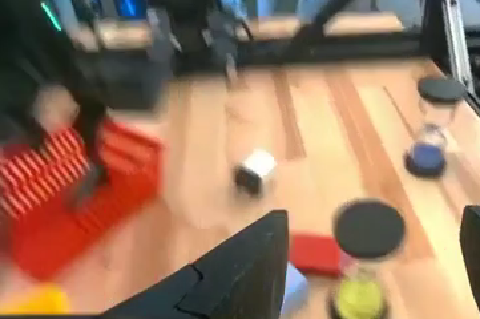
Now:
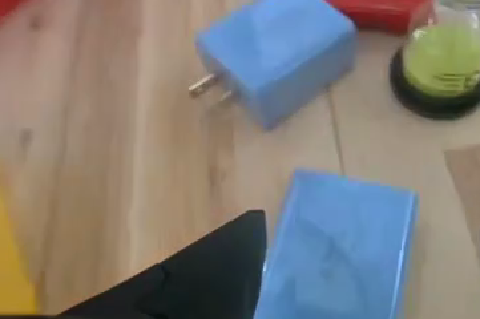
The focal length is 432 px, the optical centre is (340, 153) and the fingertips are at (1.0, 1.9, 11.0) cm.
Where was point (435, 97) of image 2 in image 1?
out of view
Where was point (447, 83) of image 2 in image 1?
[360, 317]
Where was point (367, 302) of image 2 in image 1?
out of view
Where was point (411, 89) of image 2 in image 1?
out of view
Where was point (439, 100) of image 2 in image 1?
out of view
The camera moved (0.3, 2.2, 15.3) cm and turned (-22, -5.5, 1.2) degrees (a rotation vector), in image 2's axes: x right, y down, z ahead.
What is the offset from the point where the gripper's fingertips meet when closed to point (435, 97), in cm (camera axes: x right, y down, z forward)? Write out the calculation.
Same point in image 1: out of view, so can't triangulate
Depth ≈ 18.5 cm
Right of the camera = (x − centre x) × depth ÷ focal length = (435 − 340) × 18.5 ÷ 432 = 4.1 cm
Down from the camera = (y − centre y) × depth ÷ focal length = (97 − 153) × 18.5 ÷ 432 = -2.4 cm
Offset = (right, down, depth) − fingertips = (4.1, -2.4, 18.5) − (1.0, 1.9, 11.0) = (3.1, -4.3, 7.5) cm
If I closed now, would that point be between the fingertips? no
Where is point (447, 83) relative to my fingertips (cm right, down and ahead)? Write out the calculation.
Same point in image 1: (360, 317)
Lens distortion: small
Corrected for the turn = (360, 317) rotated by (22, 5.5, -1.2) degrees = (401, 144)
Parallax in y = 144 − 83 = 61 px
Pixels from centre = 144 − 153 = -9 px
Depth = (focal length × move down − pixels from centre × move ahead) ÷ parallax = (432 × 2.2 − (-9) × 15.3) ÷ 61 = (950.4 − (-137.7)) ÷ 61 = 1088.1 ÷ 61 = 17.8 cm
Right of the camera = (x − centre x) × depth ÷ focal length = (447 − 340) × 17.8 ÷ 432 = 4.4 cm
Down from the camera = (y − centre y) × depth ÷ focal length = (83 − 153) × 17.8 ÷ 432 = -2.9 cm
Offset = (right, down, depth) − fingertips = (4.4, -2.9, 17.8) − (1.0, 1.9, 11.0) = (3.4, -4.8, 6.8) cm
If I closed now, would that point be between the fingertips? no
